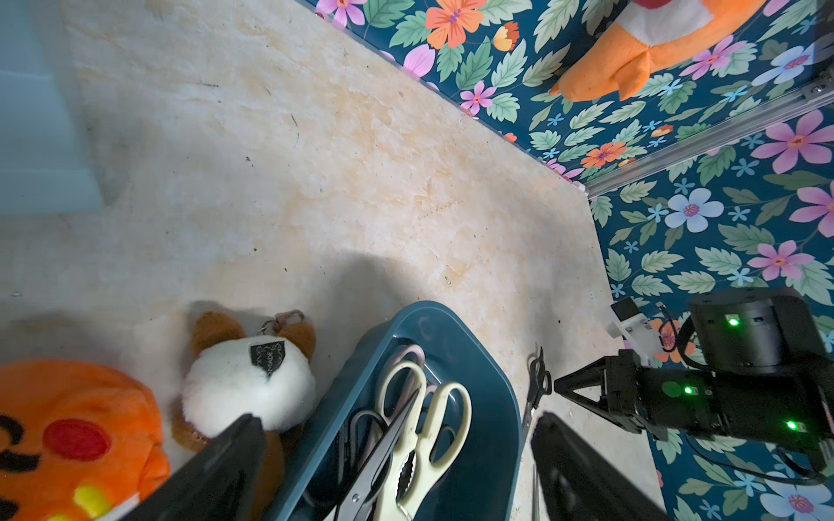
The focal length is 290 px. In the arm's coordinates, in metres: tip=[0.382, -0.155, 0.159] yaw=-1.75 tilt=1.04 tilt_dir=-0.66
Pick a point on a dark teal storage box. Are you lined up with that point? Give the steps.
Dark teal storage box: pixel (473, 494)
Where the gripper would land if it went straight down: (276, 410)
Offset right in the image ≈ 0.150 m
Offset up in the image ≈ -0.059 m
Image right, in the arm's axes = (cos(yaw), sin(yaw)) = (cos(-1.75), sin(-1.75)) = (-0.178, -0.984)
Image up, in the arm's axes = (-sin(yaw), cos(yaw)) = (0.984, -0.178)
Move = offset right × image right + offset up × image up = 0.150 × (-0.178, -0.984) + (-0.059) × (0.984, -0.178) = (-0.085, -0.137) m
Goal = tip + move = (0.382, -0.155) + (-0.085, -0.137) = (0.297, -0.292) m
Distance to move = √((-0.085)² + (-0.137)²) = 0.161 m
Lined up (within 0.02 m)? 0.161 ≥ 0.02, so no
